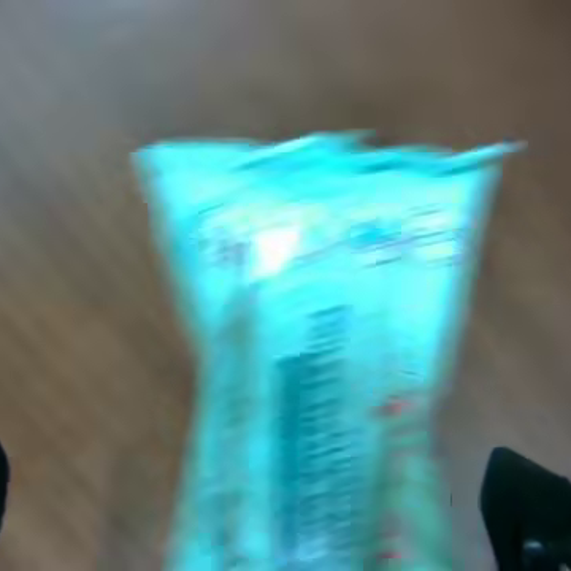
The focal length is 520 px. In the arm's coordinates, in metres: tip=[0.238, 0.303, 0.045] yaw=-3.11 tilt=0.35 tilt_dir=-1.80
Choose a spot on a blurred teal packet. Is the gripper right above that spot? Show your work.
Blurred teal packet: pixel (319, 398)
Where the gripper would land: (234, 422)
Error right in the picture ≈ 0.019 m
Error up in the picture ≈ 0.006 m
Picture right, in the arm's axes = (cos(yaw), sin(yaw)) = (cos(-3.11), sin(-3.11)) = (-1.000, -0.032)
Picture up, in the arm's axes = (-sin(yaw), cos(yaw)) = (0.032, -1.000)
Move = error right · picture right + error up · picture up = 0.019 · (-1.000, -0.032) + 0.006 · (0.032, -1.000) = (-0.019, -0.007) m
Goal = tip + move = (0.238, 0.303) + (-0.019, -0.007) = (0.219, 0.296) m
Distance to move = √((-0.019)² + (-0.007)²) = 0.02025 m
Lined up (within 0.02 m)? 0.02025 ≥ 0.02, so no
